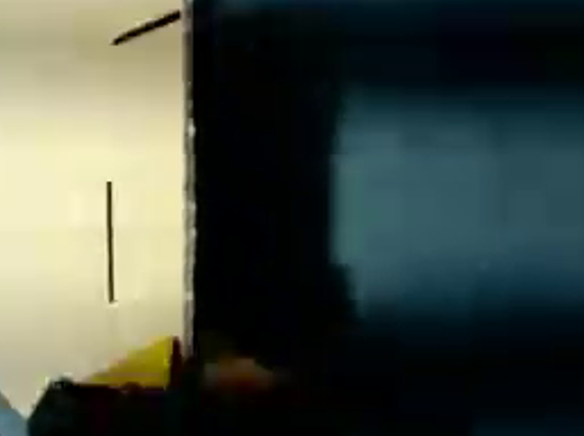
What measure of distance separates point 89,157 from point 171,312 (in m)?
0.069

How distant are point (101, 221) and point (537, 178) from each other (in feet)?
0.455

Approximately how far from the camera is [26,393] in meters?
0.216

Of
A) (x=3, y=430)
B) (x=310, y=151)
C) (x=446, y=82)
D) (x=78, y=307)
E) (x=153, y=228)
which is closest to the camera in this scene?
(x=446, y=82)

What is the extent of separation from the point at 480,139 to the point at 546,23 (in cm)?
2.9

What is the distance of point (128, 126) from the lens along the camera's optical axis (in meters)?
0.149

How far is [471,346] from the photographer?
3.99 inches

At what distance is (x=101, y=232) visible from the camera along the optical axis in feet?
0.523

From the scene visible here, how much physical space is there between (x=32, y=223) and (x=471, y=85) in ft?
0.606

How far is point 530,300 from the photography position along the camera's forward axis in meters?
0.094

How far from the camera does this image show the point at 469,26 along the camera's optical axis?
94 millimetres

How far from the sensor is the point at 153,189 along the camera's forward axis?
0.146 metres

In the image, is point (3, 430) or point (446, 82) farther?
point (3, 430)

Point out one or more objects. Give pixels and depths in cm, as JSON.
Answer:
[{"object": "box", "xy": [57, 96], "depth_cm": 17.2}]

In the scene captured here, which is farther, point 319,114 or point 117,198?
point 117,198

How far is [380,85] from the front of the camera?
0.352 ft

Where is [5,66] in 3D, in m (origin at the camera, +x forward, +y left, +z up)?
(0.196, 0.140, 0.074)

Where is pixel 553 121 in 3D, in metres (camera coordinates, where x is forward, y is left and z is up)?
(0.087, -0.055, 0.017)
